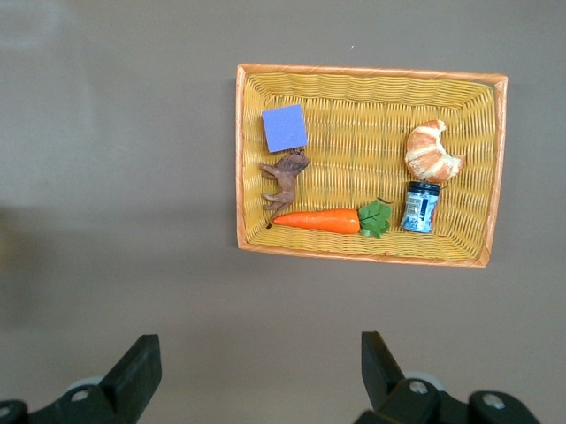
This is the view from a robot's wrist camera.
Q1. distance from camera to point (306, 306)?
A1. 61.1 centimeters.

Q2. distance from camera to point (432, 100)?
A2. 53.1 centimeters.

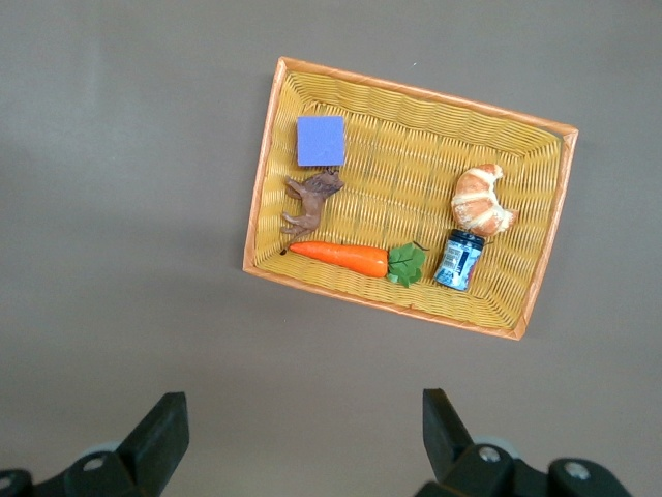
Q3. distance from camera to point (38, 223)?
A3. 60.1 centimeters.

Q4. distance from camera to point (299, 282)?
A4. 53.7 centimeters.

